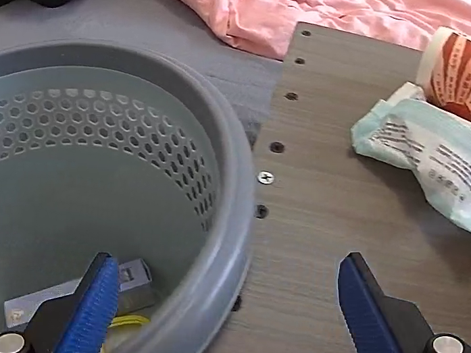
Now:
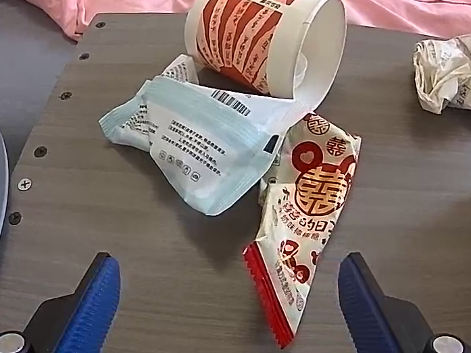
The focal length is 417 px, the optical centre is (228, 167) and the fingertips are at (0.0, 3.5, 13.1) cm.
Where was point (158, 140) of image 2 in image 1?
[426, 159]
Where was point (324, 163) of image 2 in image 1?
out of view
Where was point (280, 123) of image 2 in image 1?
out of view
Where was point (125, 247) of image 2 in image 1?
[382, 254]
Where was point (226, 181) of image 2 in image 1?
out of view
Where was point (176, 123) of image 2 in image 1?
[443, 147]
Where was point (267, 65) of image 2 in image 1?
out of view
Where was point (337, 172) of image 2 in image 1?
out of view
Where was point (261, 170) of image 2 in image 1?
out of view
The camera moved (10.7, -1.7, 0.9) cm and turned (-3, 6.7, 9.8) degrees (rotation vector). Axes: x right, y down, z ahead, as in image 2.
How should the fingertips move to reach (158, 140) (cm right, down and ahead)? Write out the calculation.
Same point in image 1: (426, 159)
Lens distortion: too large to triangulate
Depth ≈ 19.5 cm
Right of the camera = (x - centre x) · depth / focal length = (158 - 228) · 19.5 / 417 = -3.3 cm
Down from the camera = (y - centre y) · depth / focal length = (140 - 167) · 19.5 / 417 = -1.3 cm
Offset = (right, down, depth) - fingertips = (-3.3, -1.3, 19.5) - (0.0, 3.5, 13.1) = (-3.3, -4.8, 6.4) cm
Between the fingers? no
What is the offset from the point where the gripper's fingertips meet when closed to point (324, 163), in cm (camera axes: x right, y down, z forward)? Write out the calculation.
Same point in image 1: out of view, so can't triangulate
Depth ≈ 20.7 cm
Right of the camera = (x - centre x) · depth / focal length = (324 - 228) · 20.7 / 417 = 4.8 cm
Down from the camera = (y - centre y) · depth / focal length = (163 - 167) · 20.7 / 417 = -0.2 cm
Offset = (right, down, depth) - fingertips = (4.8, -0.2, 20.7) - (0.0, 3.5, 13.1) = (4.8, -3.7, 7.6) cm
Between the fingers? no
